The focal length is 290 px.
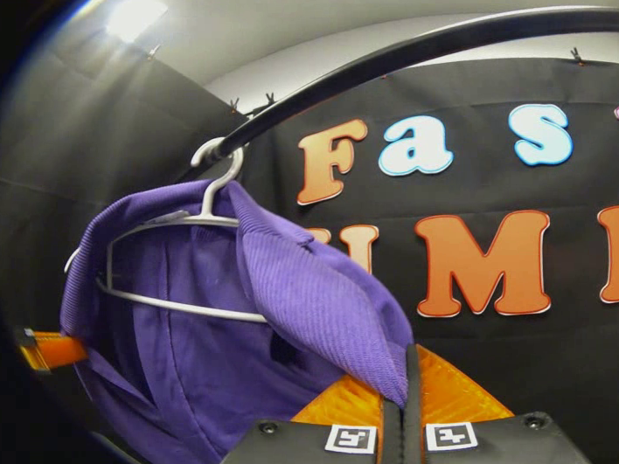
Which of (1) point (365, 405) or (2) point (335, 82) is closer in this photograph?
(1) point (365, 405)

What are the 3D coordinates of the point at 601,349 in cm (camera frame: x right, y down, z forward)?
(72.5, 38.2, 36.1)

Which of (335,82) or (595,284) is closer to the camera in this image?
(335,82)

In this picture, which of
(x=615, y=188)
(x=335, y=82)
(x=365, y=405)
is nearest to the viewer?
(x=365, y=405)

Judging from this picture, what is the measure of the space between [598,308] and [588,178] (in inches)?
17.07

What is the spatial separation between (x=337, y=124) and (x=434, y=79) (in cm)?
45.4

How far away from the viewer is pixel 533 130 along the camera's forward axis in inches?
23.98

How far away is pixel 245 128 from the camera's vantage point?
0.258 meters

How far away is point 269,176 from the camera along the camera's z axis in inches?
47.78

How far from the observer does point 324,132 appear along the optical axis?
3.623 feet

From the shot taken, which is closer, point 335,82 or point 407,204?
point 335,82

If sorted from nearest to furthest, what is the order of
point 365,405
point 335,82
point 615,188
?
point 365,405 < point 335,82 < point 615,188

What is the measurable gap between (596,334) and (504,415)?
2.530ft

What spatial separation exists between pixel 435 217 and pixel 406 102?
0.557 m

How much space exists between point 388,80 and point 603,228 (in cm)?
104.9

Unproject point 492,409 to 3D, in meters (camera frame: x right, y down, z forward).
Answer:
(0.057, 0.074, 0.064)

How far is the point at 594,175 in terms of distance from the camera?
467mm

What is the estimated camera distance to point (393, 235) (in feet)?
2.611

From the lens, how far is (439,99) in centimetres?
84.7

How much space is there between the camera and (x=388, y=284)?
0.768 m

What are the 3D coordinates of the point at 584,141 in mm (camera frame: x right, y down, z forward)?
(807, -329, 496)

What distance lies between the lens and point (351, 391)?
9.9cm

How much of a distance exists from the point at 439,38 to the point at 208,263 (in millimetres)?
293
